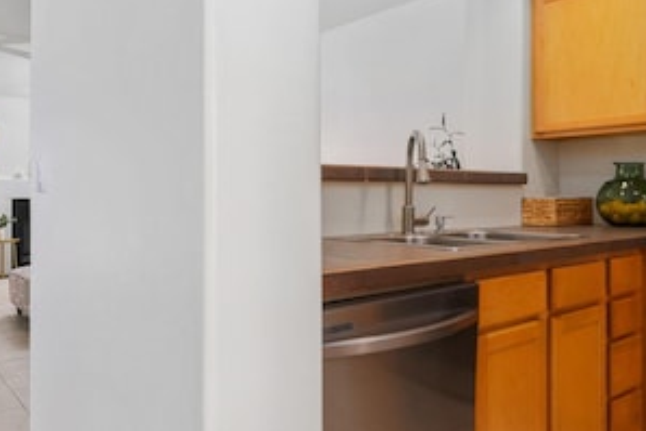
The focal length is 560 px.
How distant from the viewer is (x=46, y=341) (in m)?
1.49

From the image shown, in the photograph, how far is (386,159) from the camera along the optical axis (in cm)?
411

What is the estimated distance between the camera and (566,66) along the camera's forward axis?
115 inches

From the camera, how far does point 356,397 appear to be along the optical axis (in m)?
1.20

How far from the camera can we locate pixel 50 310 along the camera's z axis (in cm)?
145

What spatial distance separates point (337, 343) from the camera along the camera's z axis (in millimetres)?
1140

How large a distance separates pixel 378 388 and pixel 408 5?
10.7ft

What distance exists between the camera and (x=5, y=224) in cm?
708

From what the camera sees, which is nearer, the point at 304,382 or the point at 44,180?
the point at 304,382

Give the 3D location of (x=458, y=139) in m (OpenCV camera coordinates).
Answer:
(0.77, -0.45, 3.47)

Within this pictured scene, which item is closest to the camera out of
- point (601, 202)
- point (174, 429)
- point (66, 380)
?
point (174, 429)

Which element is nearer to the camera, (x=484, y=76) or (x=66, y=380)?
(x=66, y=380)

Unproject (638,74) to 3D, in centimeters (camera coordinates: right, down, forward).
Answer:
(137, -63, 270)

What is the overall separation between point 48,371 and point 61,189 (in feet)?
1.69

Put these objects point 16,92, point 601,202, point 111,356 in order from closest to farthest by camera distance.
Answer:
1. point 111,356
2. point 601,202
3. point 16,92

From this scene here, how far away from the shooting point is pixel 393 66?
13.3 feet

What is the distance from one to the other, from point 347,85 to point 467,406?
324 centimetres

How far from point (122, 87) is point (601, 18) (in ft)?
8.23

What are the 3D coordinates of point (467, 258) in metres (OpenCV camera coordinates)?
(0.35, 0.11, 1.51)

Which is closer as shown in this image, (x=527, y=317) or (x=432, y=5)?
(x=527, y=317)

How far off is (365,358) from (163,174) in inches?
23.2

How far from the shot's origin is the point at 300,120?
93 centimetres

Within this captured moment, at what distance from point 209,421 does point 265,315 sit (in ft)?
0.58
